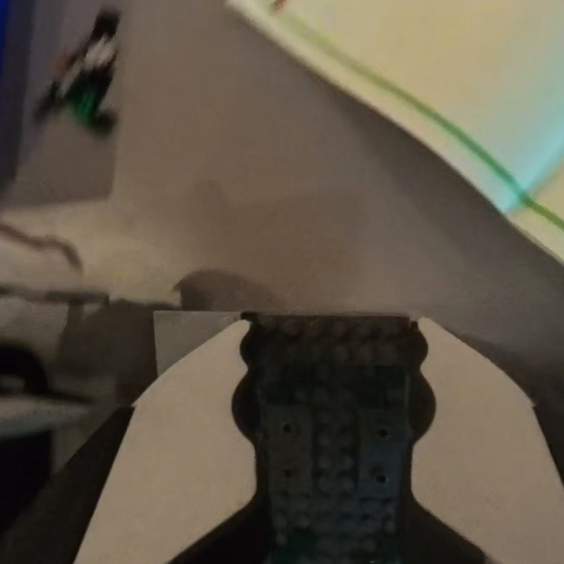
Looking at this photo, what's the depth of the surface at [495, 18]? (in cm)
Around 15.2 centimetres
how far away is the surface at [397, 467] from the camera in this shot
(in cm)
Around 13.7 centimetres
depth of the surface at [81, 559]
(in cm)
Around 6.1 centimetres
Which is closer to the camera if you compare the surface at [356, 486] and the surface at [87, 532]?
The surface at [87, 532]
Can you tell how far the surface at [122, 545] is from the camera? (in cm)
Around 6.3 centimetres
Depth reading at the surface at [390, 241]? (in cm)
Around 17.6 centimetres
